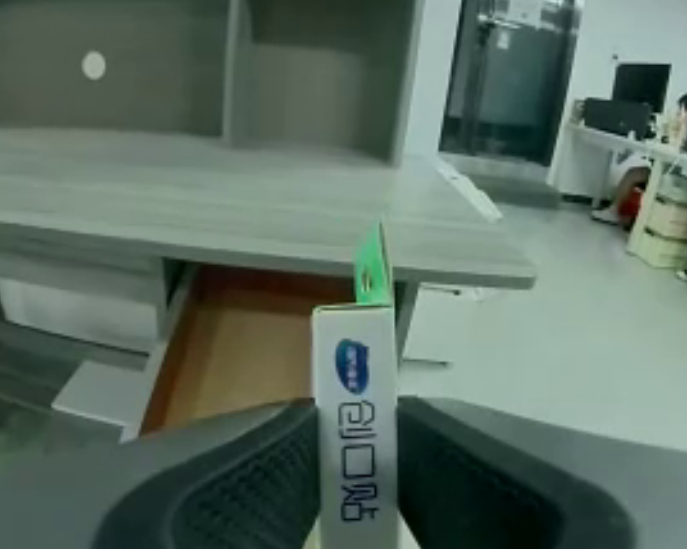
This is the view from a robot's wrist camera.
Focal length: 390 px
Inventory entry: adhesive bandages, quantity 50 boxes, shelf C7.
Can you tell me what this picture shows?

A gripper holds a slim white box with Chinese writing in front of a grey desk with an open drawer, in a room that looks like an office.

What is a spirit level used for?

A spirit level is used to check whether a surface is perfectly horizontal or vertical.

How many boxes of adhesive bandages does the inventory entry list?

The entry lists 50 boxes of adhesive bandages.

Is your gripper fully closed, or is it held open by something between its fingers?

Held partly open

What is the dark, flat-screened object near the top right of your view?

It looks like a computer monitor standing on a desk.

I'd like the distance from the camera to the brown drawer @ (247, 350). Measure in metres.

0.339 m

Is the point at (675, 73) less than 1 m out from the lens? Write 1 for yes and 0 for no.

0

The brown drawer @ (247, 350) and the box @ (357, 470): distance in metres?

0.245 m

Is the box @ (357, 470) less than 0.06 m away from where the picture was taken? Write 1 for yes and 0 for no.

0

